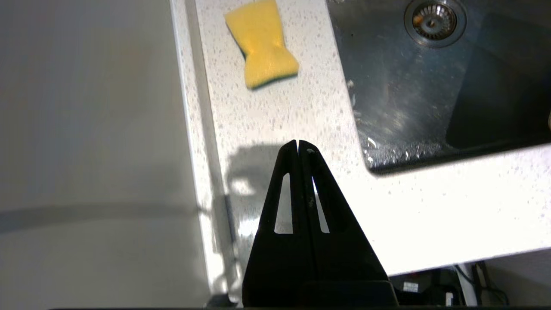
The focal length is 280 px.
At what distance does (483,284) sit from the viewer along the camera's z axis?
89.2 centimetres

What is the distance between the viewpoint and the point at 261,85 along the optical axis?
32.3cm

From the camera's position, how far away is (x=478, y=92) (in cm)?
51.7

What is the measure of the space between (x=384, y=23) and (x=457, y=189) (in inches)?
15.45

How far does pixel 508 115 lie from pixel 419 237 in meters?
0.382

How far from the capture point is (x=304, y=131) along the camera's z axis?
31.1 cm

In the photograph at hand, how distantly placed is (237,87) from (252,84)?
0.095ft

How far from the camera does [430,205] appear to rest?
11.39 inches

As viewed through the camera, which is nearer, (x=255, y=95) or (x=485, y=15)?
(x=255, y=95)

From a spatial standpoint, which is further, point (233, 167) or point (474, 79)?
point (474, 79)

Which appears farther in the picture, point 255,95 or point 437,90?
point 437,90

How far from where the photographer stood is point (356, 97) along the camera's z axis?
0.540 meters

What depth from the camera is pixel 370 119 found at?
53.2 centimetres

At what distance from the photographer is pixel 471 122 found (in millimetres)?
509

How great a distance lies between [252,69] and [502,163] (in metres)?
0.279

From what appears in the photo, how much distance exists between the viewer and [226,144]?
1.038 feet

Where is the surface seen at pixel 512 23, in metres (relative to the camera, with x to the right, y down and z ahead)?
(0.443, -0.255, 0.528)

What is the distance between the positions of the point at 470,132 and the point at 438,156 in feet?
0.248

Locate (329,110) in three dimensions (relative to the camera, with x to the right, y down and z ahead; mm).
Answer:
(57, -54, 311)

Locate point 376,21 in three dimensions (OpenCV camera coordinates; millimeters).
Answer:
(194, -269, 549)

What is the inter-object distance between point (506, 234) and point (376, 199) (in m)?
0.131
